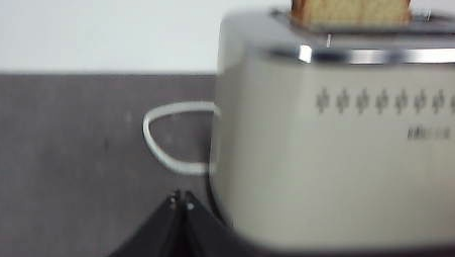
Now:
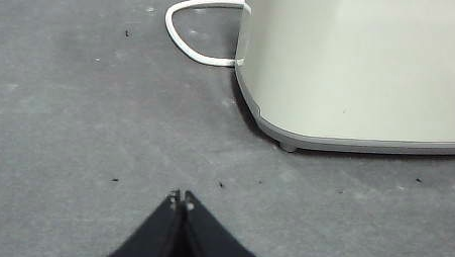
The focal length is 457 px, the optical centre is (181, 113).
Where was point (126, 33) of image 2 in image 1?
[106, 143]
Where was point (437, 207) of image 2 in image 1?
out of view
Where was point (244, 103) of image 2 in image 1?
[218, 213]
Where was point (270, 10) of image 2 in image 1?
[235, 133]
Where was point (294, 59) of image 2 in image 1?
[259, 177]
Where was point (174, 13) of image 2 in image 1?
[150, 121]
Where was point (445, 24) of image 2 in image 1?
[388, 144]
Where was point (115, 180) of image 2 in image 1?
out of view
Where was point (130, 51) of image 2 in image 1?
[110, 162]
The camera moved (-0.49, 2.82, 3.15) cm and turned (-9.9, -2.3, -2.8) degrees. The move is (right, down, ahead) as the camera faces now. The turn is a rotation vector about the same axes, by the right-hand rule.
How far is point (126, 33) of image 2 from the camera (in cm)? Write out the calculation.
Match in image 1: (106, 143)
Lens distortion: small
Corrected for the turn = (106, 143) rotated by (9.9, 2.3, 2.8) degrees = (125, 61)
Shift in y = 61 - 33 = 28 px
Pixels from centre = 61 - 113 = -52 px
Depth = (focal length × move down - pixels from centre × move ahead) / shift = (457 × 2.82 - (-52) × 3.15) / 28 = (1288.74 - (-163.8)) / 28 = 1452.54 / 28 = 51.9 cm
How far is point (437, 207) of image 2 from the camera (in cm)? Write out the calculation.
Match in image 1: out of view, so can't triangulate
Depth by eye ≈ 31.7 cm
